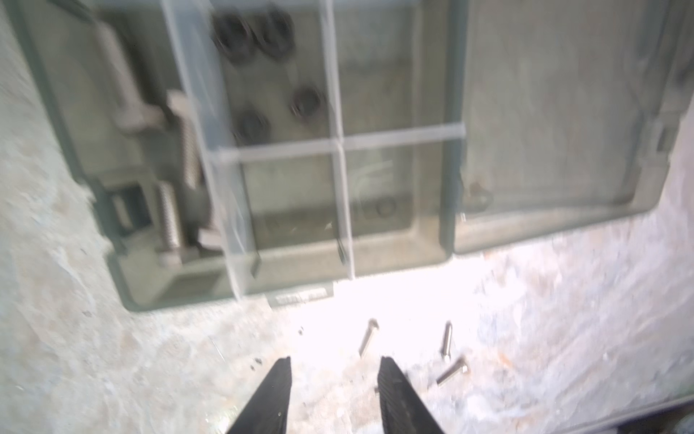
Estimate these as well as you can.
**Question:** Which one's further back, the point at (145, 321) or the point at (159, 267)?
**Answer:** The point at (145, 321).

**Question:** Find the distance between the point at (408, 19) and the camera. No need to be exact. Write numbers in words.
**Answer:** One hundred fifty-one millimetres.

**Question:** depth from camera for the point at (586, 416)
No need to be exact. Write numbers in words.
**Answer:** Three hundred five millimetres.

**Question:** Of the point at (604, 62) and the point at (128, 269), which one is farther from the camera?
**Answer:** The point at (604, 62).

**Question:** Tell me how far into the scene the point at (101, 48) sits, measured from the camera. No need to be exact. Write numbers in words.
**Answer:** One hundred twenty-seven millimetres.

